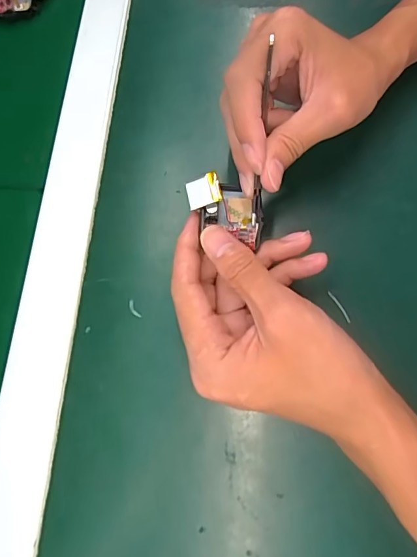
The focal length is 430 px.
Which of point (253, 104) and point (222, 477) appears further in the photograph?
point (222, 477)

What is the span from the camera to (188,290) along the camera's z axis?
0.246 m

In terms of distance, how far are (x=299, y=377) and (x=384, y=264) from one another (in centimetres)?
12.5

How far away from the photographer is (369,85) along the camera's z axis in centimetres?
23.1

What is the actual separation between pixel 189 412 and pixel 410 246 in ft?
0.606

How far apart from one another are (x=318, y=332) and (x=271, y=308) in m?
0.025

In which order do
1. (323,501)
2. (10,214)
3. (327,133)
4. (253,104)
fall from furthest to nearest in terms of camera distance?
(10,214) → (323,501) → (327,133) → (253,104)

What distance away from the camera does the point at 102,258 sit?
316 mm

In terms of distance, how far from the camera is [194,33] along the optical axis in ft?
1.095

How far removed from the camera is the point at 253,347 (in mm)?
234

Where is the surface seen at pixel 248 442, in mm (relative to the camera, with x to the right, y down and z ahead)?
(27, 93, 299)

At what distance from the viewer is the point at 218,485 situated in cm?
29.9

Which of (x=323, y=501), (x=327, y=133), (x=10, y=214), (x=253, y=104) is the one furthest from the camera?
(x=10, y=214)

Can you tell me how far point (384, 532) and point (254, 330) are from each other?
0.144 meters

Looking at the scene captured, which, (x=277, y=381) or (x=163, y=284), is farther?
(x=163, y=284)

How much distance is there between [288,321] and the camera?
0.729 feet

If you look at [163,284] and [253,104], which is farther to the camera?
[163,284]

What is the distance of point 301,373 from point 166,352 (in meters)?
0.111

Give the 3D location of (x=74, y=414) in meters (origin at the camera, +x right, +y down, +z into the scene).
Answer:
(-0.082, 0.077, 0.308)

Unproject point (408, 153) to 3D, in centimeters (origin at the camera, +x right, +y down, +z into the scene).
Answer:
(15.4, -9.6, 30.9)

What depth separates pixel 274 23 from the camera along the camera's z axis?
20.6 cm

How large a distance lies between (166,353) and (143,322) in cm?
2.5

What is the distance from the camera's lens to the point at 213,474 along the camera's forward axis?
30.0cm
